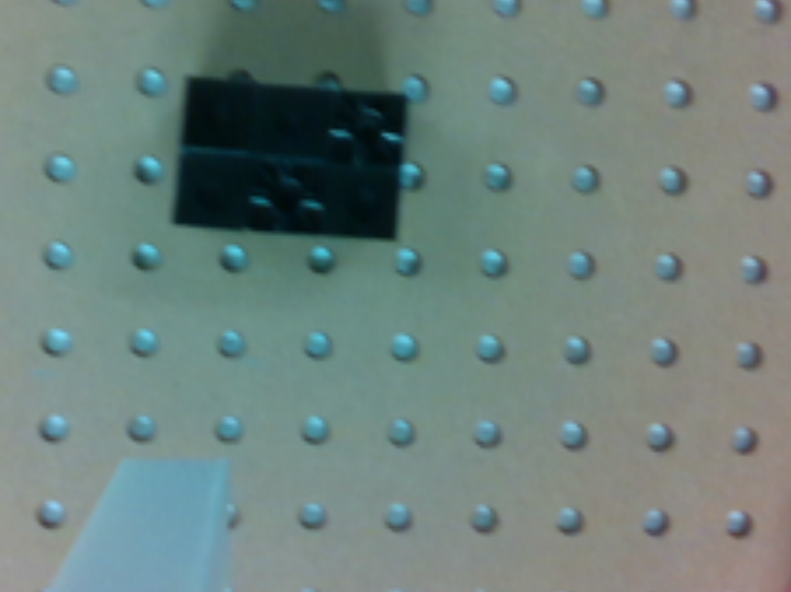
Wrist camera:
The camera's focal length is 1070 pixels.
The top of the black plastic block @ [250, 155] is 3.8 centimetres above the work surface.
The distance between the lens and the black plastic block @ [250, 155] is 27.4 centimetres.
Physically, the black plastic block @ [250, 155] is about 5.5 centimetres in length.
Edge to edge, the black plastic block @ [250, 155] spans 3.6 centimetres.
